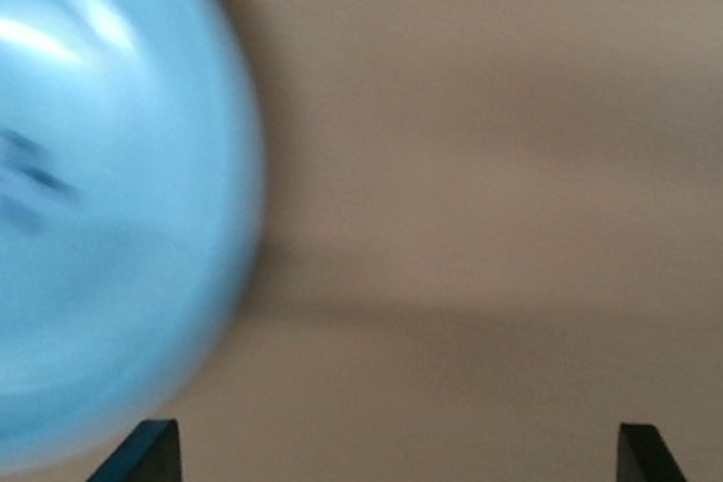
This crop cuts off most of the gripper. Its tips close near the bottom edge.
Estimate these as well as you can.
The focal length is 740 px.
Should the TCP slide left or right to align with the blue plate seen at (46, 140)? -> Left
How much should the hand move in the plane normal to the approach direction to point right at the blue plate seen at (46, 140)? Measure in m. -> Left: 0.116 meters, up: 0.070 meters
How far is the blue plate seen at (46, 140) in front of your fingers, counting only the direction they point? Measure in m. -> 0.074 meters
